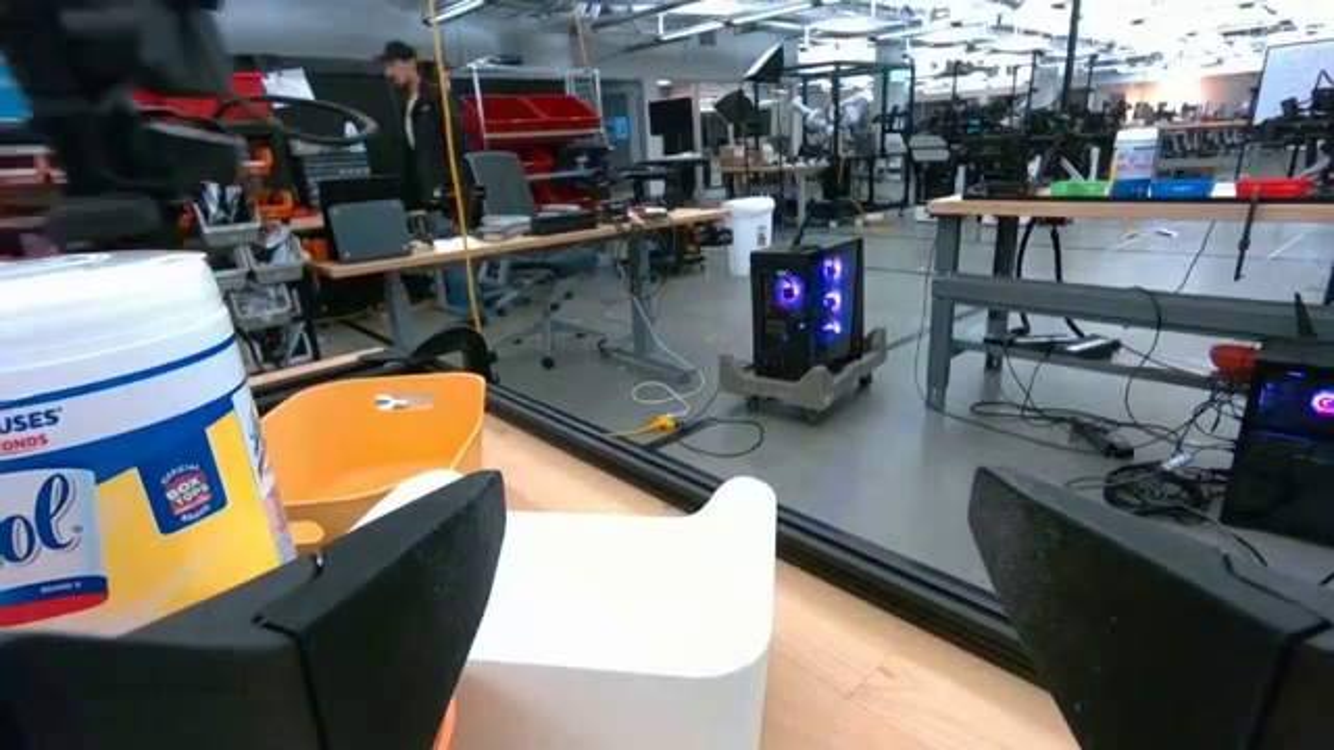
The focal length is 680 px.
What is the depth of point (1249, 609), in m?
0.06
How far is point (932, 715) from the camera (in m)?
0.30
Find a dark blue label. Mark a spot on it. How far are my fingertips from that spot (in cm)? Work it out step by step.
Where the fingertips would meet: at (734, 493), depth ≈ 10.9 cm
Dark blue label: at (182, 480), depth ≈ 16.7 cm
Forward = object depth - fingertip depth = 16.7 - 10.9 = 5.8 cm
Right of the fingertips ≈ -13.2 cm
Down from the fingertips ≈ 0.7 cm
Distance = sqrt(forward^2 + right^2 + down^2) = sqrt(5.8^2 + (-13.2)^2 + 0.7^2) = 14.4 cm
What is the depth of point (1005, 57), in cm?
436.7
